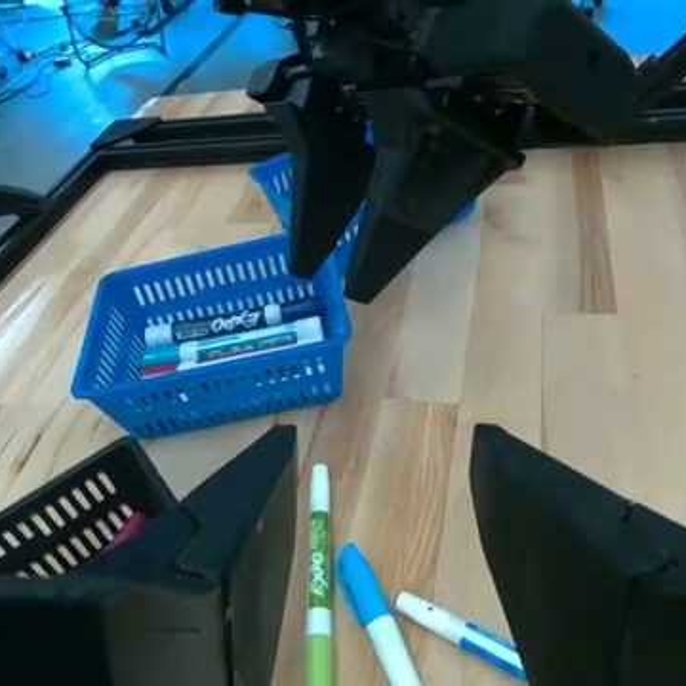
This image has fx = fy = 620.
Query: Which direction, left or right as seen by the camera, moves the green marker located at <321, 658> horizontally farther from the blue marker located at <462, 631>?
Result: left
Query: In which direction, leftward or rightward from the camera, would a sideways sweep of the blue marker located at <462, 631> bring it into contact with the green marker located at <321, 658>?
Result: leftward
